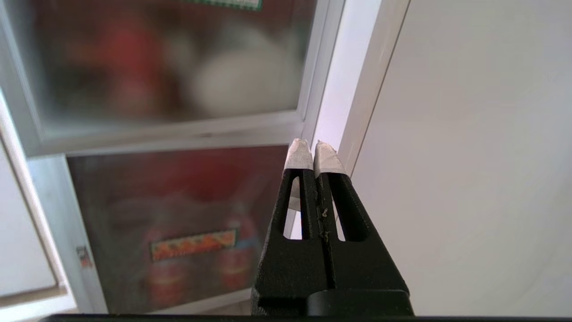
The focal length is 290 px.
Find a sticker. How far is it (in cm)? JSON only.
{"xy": [209, 242], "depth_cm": 94.7}
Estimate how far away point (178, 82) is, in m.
0.666
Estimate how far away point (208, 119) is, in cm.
73.1
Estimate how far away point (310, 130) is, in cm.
81.0
